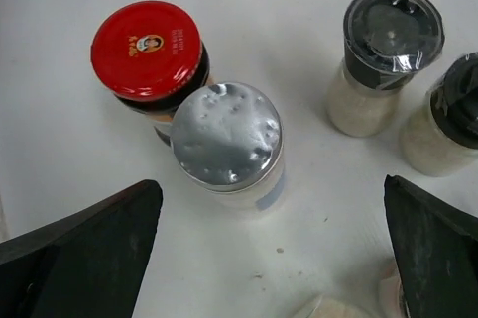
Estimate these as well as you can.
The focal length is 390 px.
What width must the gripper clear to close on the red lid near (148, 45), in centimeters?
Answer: 6.3cm
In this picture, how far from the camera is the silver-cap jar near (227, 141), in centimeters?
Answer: 19.5cm
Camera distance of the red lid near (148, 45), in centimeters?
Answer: 22.6cm
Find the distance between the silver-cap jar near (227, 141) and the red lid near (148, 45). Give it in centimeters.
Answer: 8.1cm
